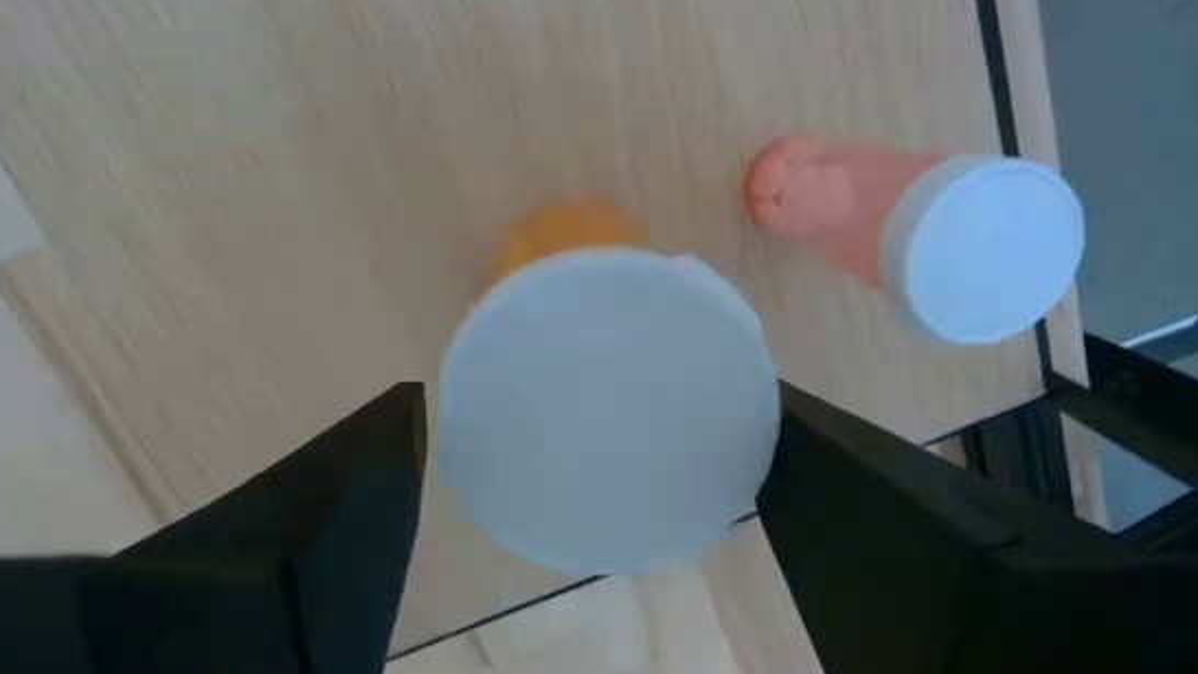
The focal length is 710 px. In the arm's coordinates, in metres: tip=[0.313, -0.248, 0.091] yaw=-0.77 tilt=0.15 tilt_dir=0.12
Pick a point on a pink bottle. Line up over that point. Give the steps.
Pink bottle: at (951, 229)
Going straight down, the gripper lands at: (572, 408)
Offset right in the image ~ 0.050 m
Offset up in the image ~ 0.029 m
Image right, in the arm's axes = (cos(yaw), sin(yaw)) = (cos(-0.77), sin(-0.77)) = (0.718, -0.696)
Image up, in the arm's axes = (-sin(yaw), cos(yaw)) = (0.696, 0.718)
Move = offset right * image right + offset up * image up = 0.050 * (0.718, -0.696) + 0.029 * (0.696, 0.718) = (0.056, -0.014) m
New position = tip + move = (0.313, -0.248) + (0.056, -0.014) = (0.369, -0.262) m
Length of the move = sqrt(0.056**2 + (-0.014)**2) = 0.058 m
Lined up already (within 0.02 m)? 0.058 >= 0.02, so no
